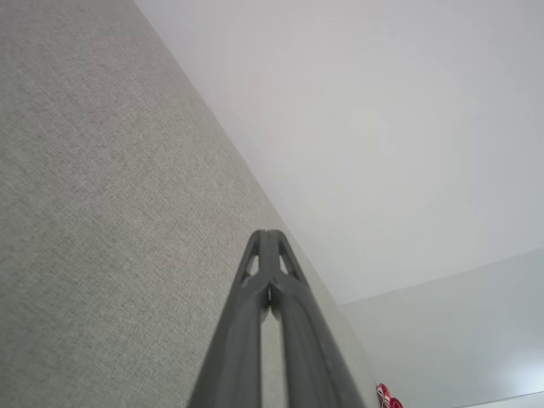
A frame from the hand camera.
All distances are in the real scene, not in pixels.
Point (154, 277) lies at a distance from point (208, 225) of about 0.082 metres.
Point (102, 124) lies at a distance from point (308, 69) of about 0.398 metres.
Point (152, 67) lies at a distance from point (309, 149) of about 0.363 metres.
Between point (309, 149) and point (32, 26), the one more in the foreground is point (32, 26).
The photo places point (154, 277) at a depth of 0.189 metres.
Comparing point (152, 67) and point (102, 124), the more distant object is point (152, 67).
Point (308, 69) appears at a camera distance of 0.496 metres.
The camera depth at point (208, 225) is 0.263 metres.
